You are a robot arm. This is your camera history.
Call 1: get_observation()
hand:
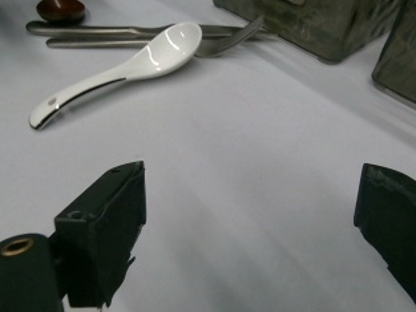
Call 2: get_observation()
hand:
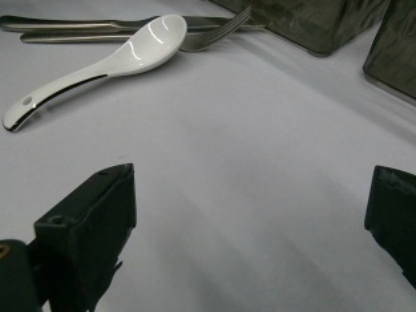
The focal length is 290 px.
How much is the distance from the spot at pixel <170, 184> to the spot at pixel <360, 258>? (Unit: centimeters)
roughly 9.3 centimeters
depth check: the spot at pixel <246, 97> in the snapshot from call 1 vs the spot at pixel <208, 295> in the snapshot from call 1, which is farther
the spot at pixel <246, 97> in the snapshot from call 1
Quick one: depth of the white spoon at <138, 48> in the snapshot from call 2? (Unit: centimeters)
roughly 20.4 centimeters
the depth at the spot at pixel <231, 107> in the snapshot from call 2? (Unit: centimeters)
roughly 18.1 centimeters
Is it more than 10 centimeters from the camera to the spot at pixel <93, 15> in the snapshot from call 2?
yes
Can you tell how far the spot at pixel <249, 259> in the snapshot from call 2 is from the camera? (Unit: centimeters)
roughly 12.3 centimeters
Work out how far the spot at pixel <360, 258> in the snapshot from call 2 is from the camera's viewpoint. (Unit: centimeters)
roughly 11.9 centimeters
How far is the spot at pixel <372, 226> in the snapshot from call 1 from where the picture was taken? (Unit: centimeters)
roughly 8.7 centimeters
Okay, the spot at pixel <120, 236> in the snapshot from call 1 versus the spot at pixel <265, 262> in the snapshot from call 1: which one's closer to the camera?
the spot at pixel <120, 236> in the snapshot from call 1
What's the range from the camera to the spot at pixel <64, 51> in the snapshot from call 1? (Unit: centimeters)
roughly 25.5 centimeters
